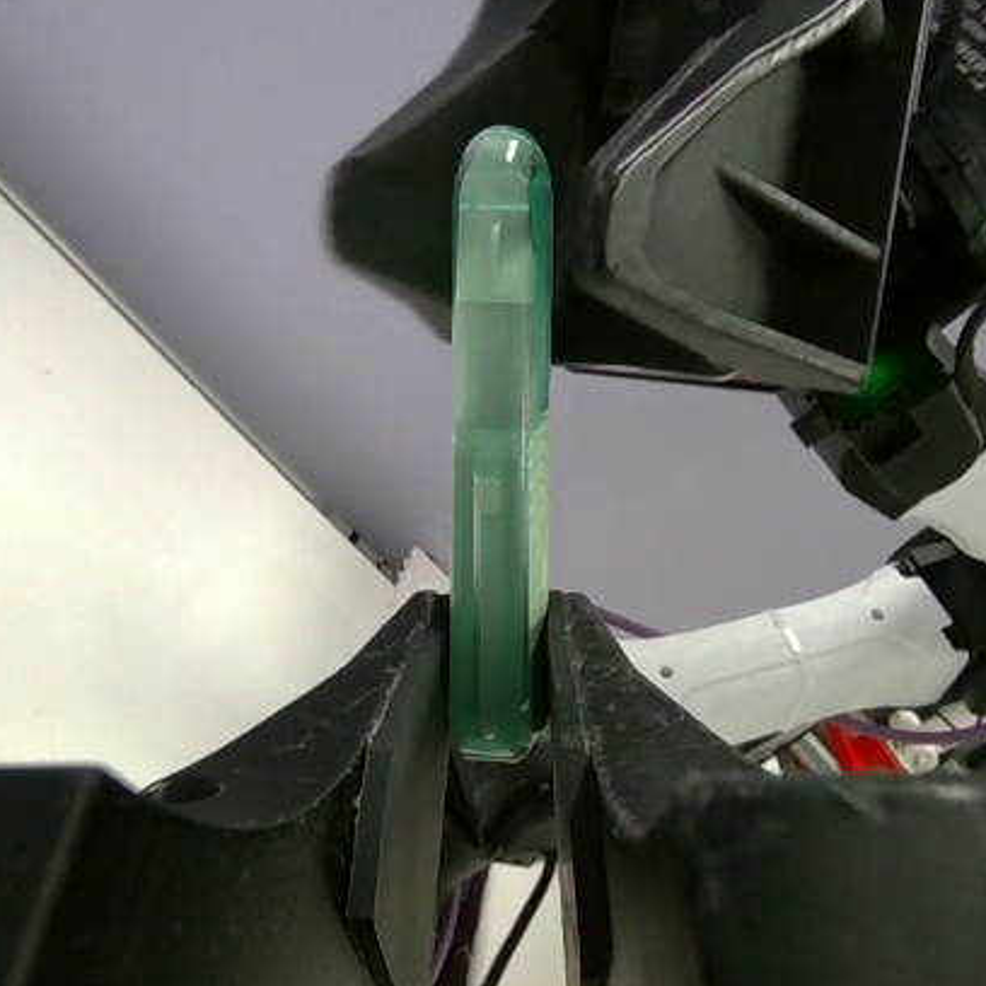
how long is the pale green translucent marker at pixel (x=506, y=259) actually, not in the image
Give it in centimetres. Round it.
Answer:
Approximately 9 centimetres.
